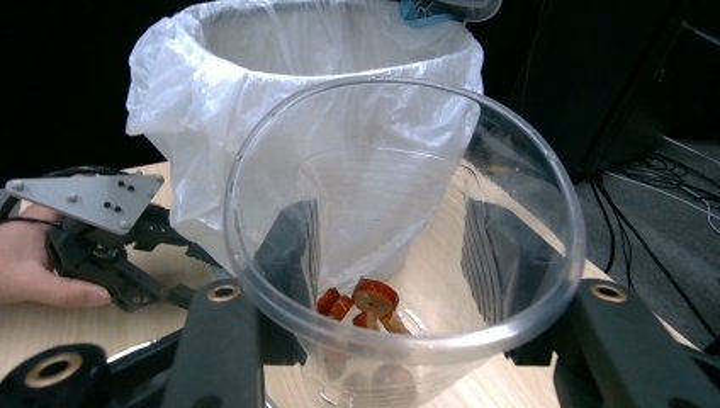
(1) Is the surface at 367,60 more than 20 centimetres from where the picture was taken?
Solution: Yes.
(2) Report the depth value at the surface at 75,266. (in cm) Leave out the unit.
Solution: 28.0
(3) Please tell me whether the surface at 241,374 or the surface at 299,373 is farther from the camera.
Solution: surface at 299,373
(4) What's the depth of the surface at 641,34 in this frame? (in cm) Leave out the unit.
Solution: 119.6
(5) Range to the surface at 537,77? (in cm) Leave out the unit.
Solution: 145.8
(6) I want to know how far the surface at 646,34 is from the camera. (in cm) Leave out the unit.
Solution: 118.9
